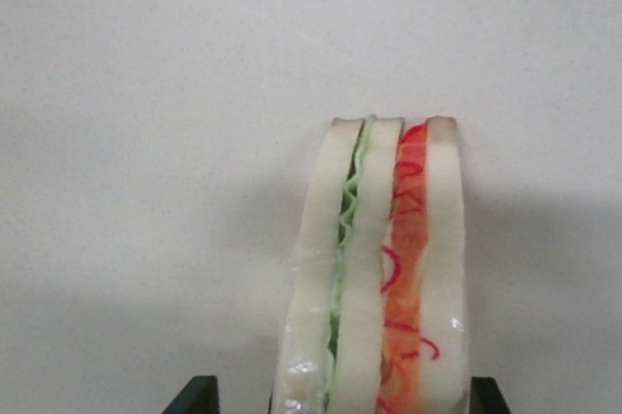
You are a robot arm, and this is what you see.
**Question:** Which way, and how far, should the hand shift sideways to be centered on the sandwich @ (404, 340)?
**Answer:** 0.017 m to the right

